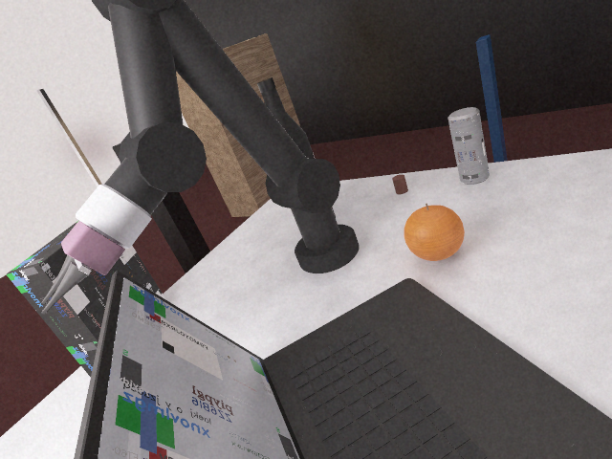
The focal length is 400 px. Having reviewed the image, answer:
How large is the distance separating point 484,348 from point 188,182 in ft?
1.269

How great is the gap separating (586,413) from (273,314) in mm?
404

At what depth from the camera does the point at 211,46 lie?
0.497 meters

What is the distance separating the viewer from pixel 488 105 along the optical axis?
2199mm

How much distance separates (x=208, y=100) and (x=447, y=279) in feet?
1.314

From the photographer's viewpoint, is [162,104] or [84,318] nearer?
[162,104]

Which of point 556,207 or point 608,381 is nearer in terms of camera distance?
point 608,381

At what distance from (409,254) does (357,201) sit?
0.270 metres

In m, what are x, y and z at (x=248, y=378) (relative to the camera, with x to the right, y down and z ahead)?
(-0.063, 0.161, 0.432)

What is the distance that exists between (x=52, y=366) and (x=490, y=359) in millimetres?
2470

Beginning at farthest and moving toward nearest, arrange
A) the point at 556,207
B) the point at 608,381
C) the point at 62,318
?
the point at 556,207 → the point at 62,318 → the point at 608,381

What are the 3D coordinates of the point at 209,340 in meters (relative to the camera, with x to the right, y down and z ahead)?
(-0.106, 0.123, 0.440)

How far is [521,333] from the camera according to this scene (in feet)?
1.402

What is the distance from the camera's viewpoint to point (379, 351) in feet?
1.500

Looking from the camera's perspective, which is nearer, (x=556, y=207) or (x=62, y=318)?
(x=62, y=318)

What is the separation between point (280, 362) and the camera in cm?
49.8

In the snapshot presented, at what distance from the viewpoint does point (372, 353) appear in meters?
0.460

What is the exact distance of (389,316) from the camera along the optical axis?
1.652 ft

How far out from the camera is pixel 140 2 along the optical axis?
0.428 meters

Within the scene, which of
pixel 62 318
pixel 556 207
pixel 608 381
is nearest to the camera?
pixel 608 381

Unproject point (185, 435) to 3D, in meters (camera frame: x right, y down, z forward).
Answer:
(-0.084, 0.142, 0.275)

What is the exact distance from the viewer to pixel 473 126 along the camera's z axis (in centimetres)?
69.9

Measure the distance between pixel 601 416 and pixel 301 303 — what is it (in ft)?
1.257
